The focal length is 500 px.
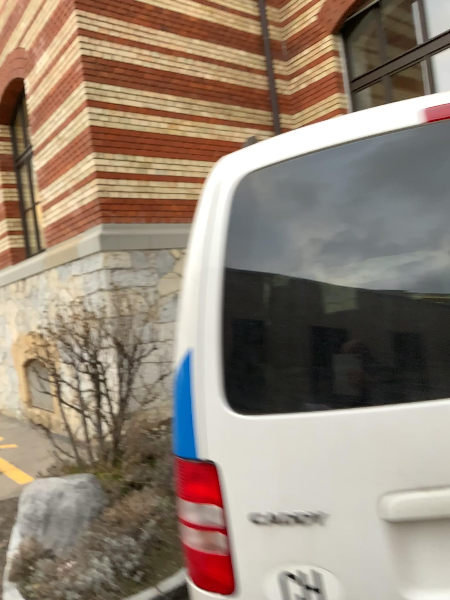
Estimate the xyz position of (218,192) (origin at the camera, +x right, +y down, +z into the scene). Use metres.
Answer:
(-0.01, -0.25, 1.24)

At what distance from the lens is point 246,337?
1129 millimetres

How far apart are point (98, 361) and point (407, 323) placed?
9.82 ft

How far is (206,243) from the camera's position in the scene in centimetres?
122

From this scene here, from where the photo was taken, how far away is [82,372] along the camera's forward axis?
366cm

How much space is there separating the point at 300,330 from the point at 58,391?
308 centimetres

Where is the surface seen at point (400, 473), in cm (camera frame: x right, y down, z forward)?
(35, 35, 99)

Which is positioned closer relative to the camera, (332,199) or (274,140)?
(332,199)

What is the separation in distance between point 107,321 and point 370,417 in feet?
9.67

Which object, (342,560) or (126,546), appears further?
(126,546)

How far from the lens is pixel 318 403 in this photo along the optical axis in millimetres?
1056

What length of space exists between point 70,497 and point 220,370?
245 cm

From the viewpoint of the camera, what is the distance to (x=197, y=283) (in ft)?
3.98

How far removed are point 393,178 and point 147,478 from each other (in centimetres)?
318

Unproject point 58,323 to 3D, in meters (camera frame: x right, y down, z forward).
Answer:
(-1.19, 0.22, 3.63)

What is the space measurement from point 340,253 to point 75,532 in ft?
8.51

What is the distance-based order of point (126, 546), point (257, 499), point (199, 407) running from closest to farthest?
point (257, 499) → point (199, 407) → point (126, 546)

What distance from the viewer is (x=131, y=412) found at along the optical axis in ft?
13.7

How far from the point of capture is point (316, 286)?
1.09 meters

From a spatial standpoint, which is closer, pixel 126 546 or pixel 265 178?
pixel 265 178

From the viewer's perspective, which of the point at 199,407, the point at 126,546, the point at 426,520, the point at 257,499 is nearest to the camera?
the point at 426,520

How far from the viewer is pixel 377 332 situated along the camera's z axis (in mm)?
1023

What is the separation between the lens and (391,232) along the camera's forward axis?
107 cm
